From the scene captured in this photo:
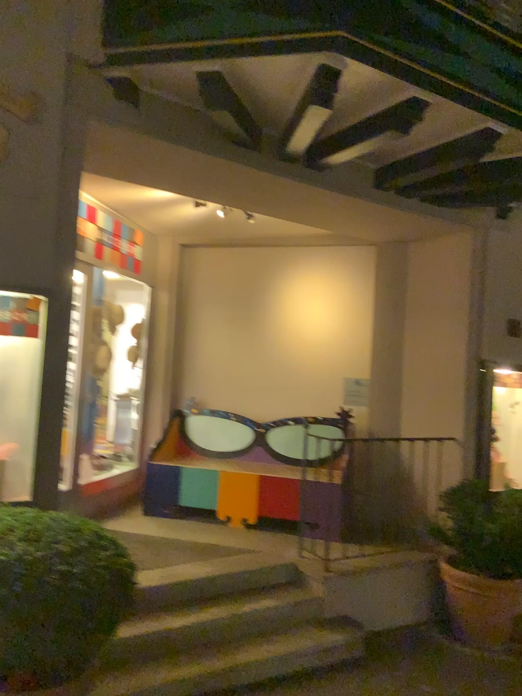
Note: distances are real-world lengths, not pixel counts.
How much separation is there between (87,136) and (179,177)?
2.48 feet

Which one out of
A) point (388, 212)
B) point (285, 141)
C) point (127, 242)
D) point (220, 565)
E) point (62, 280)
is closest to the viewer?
point (62, 280)

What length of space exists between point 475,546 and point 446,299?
6.24ft

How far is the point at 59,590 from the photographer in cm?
195

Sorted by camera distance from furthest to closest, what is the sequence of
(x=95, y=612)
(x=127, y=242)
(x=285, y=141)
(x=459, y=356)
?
(x=127, y=242)
(x=459, y=356)
(x=285, y=141)
(x=95, y=612)

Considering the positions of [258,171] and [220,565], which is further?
[220,565]

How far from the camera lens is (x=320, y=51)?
8.54ft

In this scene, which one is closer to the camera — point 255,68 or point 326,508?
point 255,68

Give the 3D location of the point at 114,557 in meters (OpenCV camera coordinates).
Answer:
(-0.56, 0.84, 2.23)

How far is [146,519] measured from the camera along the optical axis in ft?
15.4

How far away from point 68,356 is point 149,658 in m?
1.62

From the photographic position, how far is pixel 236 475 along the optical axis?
4.72 metres

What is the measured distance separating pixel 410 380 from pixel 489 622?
188 centimetres

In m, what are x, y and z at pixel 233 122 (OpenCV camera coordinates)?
(-0.14, -1.19, 3.17)

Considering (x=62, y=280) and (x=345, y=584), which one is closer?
(x=62, y=280)

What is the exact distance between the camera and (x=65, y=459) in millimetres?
2812

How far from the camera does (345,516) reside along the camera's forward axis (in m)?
4.52

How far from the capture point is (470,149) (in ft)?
10.8

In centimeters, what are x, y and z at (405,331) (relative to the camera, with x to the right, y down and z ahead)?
(125, -8, 497)

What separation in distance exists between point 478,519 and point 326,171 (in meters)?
2.43

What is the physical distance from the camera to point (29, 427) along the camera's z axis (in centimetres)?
267

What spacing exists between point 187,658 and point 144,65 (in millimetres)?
3013

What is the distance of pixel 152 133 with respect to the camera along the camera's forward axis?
304 centimetres
